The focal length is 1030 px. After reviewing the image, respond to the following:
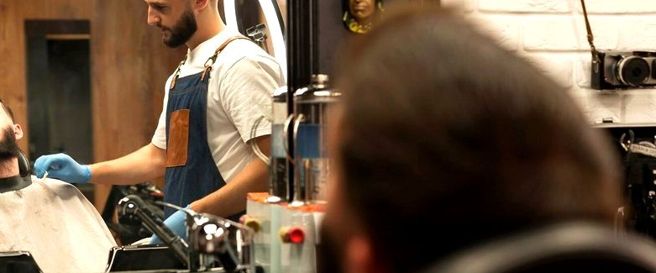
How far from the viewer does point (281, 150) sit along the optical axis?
2.19 metres

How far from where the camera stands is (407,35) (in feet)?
1.92

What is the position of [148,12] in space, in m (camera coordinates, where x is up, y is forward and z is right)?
(0.26, 2.14, -0.37)

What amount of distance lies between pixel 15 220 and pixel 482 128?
5.66 ft

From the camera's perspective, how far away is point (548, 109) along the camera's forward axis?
560 mm

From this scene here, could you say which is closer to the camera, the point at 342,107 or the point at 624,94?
the point at 342,107

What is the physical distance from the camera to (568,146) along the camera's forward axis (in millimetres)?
565

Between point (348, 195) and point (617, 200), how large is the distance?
0.16 m

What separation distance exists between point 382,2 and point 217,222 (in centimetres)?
61

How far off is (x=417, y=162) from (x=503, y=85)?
0.06 metres

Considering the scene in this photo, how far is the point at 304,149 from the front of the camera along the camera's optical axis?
2.15 metres

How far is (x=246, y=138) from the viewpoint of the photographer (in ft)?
7.30

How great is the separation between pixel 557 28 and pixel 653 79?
268 mm

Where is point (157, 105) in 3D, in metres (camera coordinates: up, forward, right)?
(0.06, 2.15, -0.36)

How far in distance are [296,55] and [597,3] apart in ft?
2.35

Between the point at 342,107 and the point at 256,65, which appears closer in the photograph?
the point at 342,107

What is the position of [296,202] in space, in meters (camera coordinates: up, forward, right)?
(-0.14, 2.11, -0.06)

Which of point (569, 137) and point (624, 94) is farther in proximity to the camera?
point (624, 94)

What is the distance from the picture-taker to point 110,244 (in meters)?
2.14

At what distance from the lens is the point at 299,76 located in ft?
7.26

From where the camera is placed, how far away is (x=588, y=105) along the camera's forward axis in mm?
2405
